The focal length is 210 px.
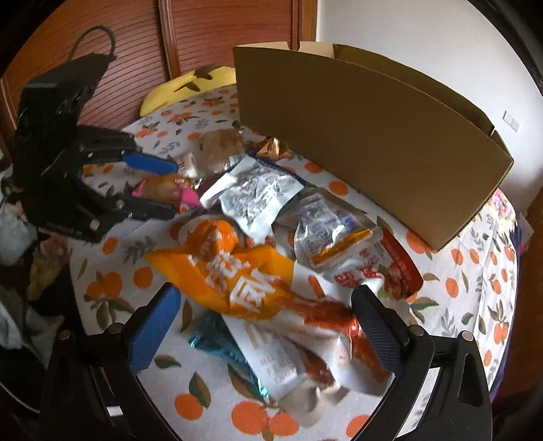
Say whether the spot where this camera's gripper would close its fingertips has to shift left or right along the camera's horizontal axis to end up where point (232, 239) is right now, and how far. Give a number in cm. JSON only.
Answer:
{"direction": "left", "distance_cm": 2.4}

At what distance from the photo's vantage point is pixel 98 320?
0.123m

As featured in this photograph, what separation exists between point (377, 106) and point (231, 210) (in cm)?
14.3

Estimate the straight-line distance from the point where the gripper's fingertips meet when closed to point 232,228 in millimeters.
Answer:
52

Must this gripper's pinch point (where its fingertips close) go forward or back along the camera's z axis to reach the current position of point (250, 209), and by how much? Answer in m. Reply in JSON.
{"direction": "forward", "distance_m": 0.034}

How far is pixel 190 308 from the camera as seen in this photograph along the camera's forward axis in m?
0.137

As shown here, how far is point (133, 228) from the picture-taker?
0.180m

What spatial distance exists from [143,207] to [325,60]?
19.0 cm

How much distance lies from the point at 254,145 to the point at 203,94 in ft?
0.877

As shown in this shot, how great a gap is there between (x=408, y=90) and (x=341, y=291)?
147 mm

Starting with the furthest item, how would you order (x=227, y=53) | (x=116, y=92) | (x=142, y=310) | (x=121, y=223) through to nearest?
(x=227, y=53)
(x=116, y=92)
(x=121, y=223)
(x=142, y=310)

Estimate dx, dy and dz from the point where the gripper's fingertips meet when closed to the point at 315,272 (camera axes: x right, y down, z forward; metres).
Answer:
(0.032, -0.005, 0.004)

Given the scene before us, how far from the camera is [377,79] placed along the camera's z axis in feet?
0.357

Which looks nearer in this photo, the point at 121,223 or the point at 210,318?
the point at 210,318

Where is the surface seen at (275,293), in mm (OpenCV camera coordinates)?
(5, 37, 108)

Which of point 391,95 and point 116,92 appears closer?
point 391,95

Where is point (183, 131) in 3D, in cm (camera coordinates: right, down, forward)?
(-12.9, -14.6, 28.6)

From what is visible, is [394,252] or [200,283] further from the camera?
[394,252]

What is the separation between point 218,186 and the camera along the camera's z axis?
0.175m

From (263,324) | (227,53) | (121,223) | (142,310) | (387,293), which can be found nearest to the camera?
(142,310)

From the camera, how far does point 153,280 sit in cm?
14.9

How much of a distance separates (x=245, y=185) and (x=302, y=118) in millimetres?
97

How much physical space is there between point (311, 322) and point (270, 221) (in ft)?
0.286

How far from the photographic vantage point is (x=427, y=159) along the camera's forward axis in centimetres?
11.8

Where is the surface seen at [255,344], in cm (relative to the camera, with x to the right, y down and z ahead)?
(-0.6, 7.0, 10.7)

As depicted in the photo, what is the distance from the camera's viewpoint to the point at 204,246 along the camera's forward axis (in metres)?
0.129

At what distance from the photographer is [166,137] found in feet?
0.920
